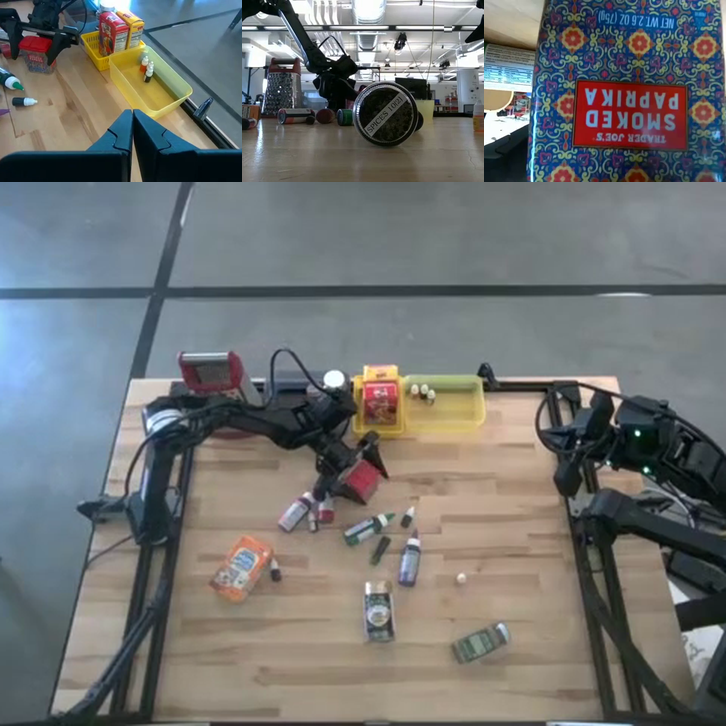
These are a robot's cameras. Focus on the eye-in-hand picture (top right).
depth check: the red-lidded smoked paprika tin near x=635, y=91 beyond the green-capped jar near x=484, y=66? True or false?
false
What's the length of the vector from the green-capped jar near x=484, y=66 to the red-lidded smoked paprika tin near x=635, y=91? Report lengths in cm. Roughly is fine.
11
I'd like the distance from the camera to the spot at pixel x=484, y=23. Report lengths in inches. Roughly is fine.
4
